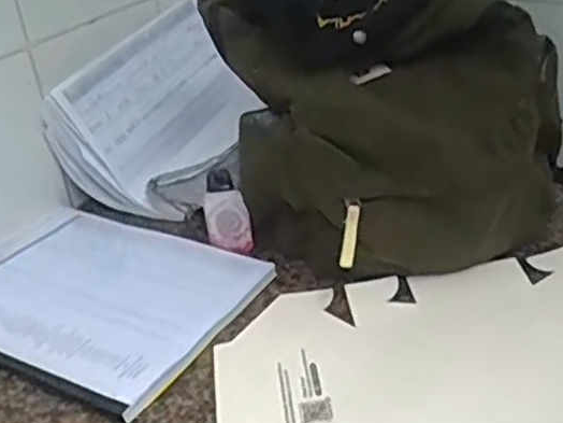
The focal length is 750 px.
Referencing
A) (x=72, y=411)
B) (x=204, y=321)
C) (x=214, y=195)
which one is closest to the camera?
(x=72, y=411)

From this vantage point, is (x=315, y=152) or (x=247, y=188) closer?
(x=315, y=152)

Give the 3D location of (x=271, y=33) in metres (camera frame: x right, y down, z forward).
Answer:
(-0.009, -0.155, 0.651)

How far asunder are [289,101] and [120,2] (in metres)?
0.398

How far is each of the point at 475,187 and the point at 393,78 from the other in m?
0.131

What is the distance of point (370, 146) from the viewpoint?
2.145 ft

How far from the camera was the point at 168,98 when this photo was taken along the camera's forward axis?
918 mm

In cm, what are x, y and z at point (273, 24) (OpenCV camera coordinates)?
(-0.7, -16.2, 64.7)

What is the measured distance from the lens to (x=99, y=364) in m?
0.634

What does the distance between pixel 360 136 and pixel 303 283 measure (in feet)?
0.515

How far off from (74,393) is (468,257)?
0.366m

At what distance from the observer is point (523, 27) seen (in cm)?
64.0

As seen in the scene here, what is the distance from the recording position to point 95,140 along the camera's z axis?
0.829 metres

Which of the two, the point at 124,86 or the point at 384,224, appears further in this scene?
the point at 124,86

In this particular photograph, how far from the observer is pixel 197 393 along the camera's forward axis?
2.006 feet

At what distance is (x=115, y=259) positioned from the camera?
2.472 feet

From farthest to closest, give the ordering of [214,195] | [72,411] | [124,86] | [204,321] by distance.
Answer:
[124,86] > [214,195] > [204,321] > [72,411]

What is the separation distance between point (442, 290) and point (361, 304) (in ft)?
0.247

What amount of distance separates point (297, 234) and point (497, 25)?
0.270 m

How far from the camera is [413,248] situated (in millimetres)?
692

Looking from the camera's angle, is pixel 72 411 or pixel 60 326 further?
pixel 60 326

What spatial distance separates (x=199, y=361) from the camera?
63.3 cm

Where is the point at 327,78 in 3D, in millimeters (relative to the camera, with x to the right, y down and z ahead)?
(39, -114, 637)
